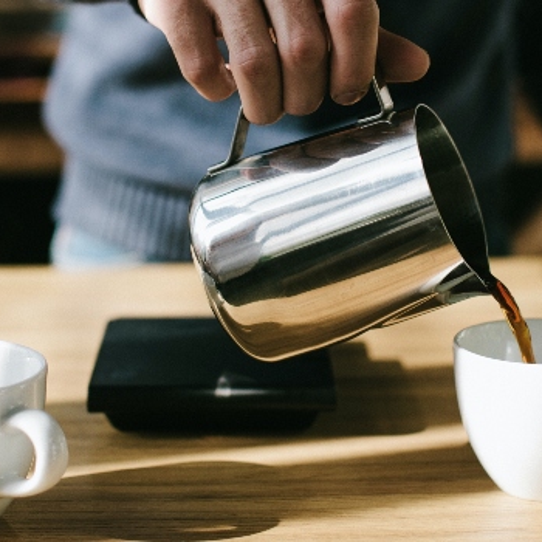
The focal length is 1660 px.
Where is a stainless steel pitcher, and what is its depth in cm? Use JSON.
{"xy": [338, 231], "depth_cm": 75.2}
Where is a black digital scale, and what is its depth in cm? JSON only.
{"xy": [202, 380], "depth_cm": 83.6}
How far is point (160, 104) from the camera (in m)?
1.208
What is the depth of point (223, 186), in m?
0.779
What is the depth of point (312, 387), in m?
0.827
